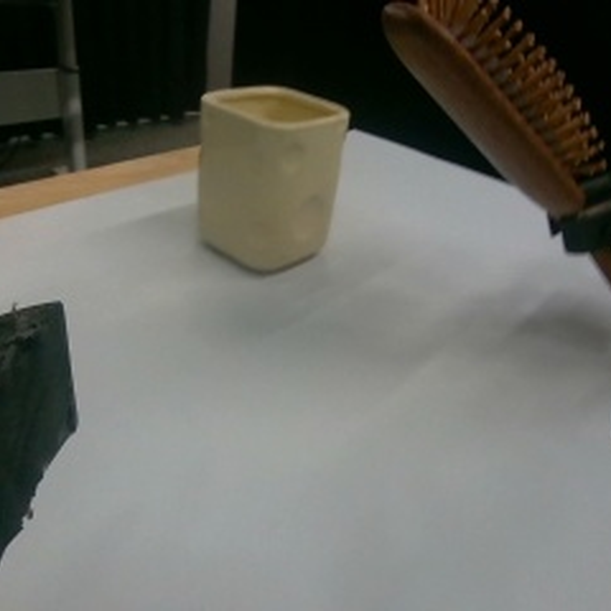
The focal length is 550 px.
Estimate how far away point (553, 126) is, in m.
0.275
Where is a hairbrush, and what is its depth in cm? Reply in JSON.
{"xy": [462, 44], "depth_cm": 25.1}
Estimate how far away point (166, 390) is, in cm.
28.8
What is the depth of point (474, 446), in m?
0.284
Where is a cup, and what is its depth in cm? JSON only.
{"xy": [271, 138], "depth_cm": 34.0}
